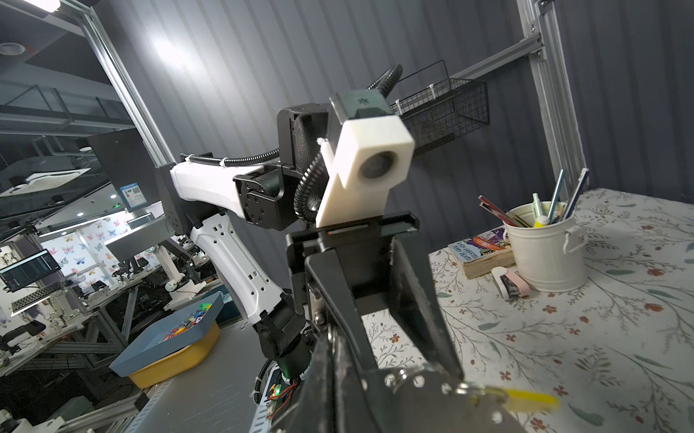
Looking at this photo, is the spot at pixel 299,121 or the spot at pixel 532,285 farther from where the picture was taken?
The spot at pixel 532,285, I'd say.
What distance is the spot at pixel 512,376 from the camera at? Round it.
Depth: 32 cm.
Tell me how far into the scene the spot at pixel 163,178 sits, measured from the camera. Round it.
Estimated at 40 cm.
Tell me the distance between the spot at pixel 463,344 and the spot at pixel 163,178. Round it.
55 cm or so.
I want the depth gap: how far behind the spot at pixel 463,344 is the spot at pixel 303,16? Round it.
by 23 cm
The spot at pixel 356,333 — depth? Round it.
12 cm or so.
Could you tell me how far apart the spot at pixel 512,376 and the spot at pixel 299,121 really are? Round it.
Estimated: 40 cm.
